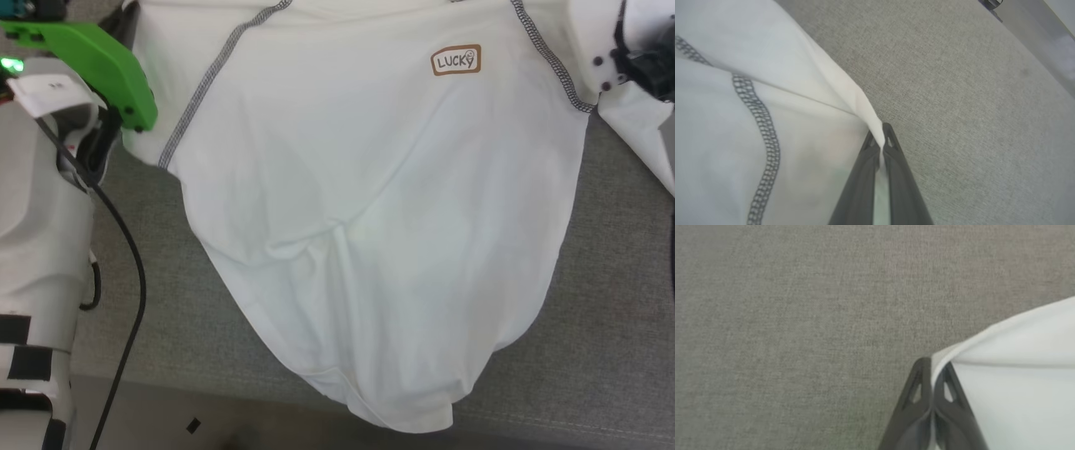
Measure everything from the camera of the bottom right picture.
Straight-line distance, point x=937, y=329 to the garment seen at x=1073, y=425? ~0.077m
From where this photo was taken, how far away is point x=841, y=314? ~0.161m
The garment seen at x=1073, y=425 and point x=937, y=329: which one is nearer to the camera? The garment seen at x=1073, y=425
Compare the depth of point x=848, y=306 and point x=849, y=416; which is closer to the camera? Point x=849, y=416
Find the real distance, not the image one, between point x=849, y=416 and point x=882, y=380. ~0.022m
Depth estimate for point x=882, y=380, please. ~0.138m
Distance of point x=999, y=374 from the lens? ~0.125m
how far away is point x=848, y=306 from point x=841, y=314 ~0.006m
